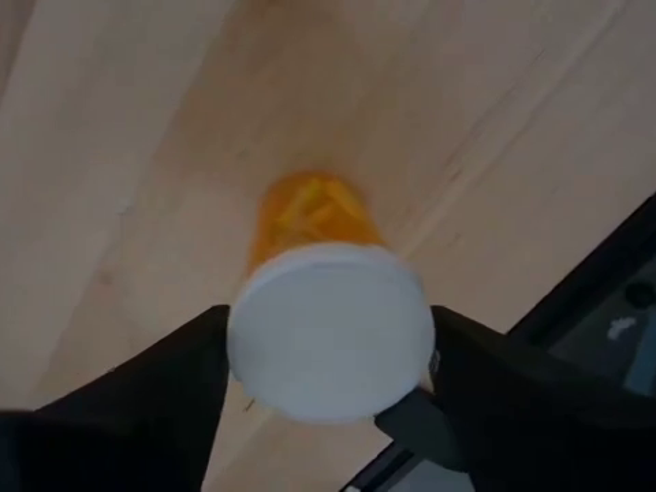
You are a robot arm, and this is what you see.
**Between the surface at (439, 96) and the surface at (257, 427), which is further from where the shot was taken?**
the surface at (257, 427)

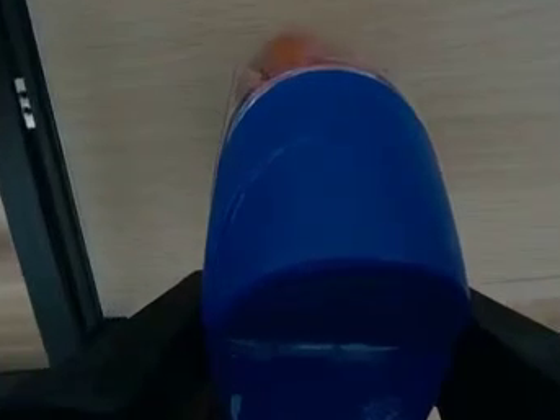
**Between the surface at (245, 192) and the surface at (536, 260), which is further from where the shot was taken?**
the surface at (536, 260)

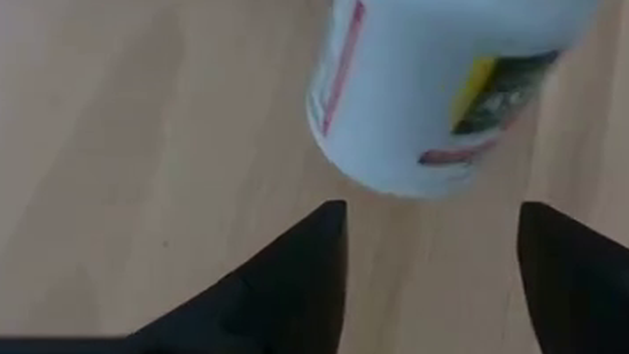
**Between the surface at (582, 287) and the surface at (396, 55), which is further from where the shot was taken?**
the surface at (396, 55)

